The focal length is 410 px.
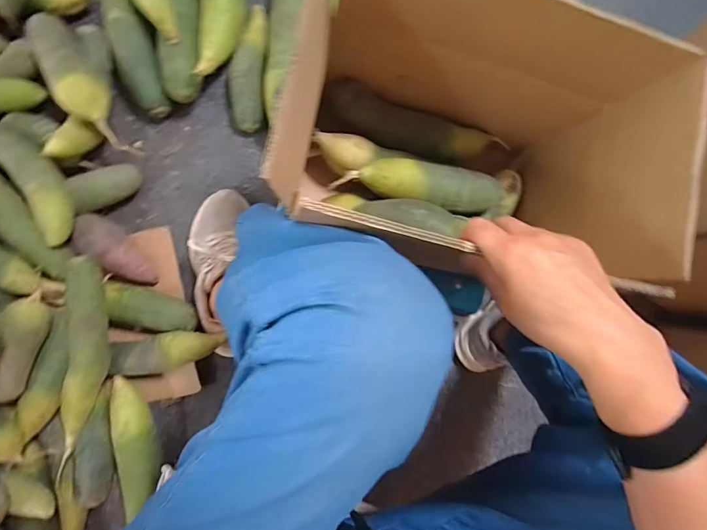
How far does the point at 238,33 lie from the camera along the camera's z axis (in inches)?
24.57

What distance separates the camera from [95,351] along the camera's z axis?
55.0 centimetres

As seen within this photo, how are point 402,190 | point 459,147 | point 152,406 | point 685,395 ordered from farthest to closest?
point 152,406, point 459,147, point 402,190, point 685,395

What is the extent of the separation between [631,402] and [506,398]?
50.8cm

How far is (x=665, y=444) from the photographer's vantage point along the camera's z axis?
0.230 metres

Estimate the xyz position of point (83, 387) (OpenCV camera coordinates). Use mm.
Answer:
(-361, 164, 545)

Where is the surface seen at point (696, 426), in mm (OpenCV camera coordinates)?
(191, 90, 226)

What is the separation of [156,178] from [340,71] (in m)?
0.359

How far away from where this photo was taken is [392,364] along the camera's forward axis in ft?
0.712

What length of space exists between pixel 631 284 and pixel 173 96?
64.1cm

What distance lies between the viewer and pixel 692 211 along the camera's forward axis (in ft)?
1.094

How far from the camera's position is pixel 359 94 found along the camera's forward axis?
1.649 ft

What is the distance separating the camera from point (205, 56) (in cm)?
60.8

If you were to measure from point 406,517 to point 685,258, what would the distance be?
1.152 feet

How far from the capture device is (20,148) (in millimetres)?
550

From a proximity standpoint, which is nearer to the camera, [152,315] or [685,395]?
[685,395]

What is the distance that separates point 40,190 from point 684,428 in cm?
70.0

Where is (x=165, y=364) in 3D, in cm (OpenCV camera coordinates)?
(-26.2, 13.9, 56.5)

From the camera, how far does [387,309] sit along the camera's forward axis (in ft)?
0.724

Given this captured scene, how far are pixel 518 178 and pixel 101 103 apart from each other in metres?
0.579

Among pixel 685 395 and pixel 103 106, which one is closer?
pixel 685 395

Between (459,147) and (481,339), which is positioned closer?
(459,147)

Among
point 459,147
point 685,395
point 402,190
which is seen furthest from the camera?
point 459,147
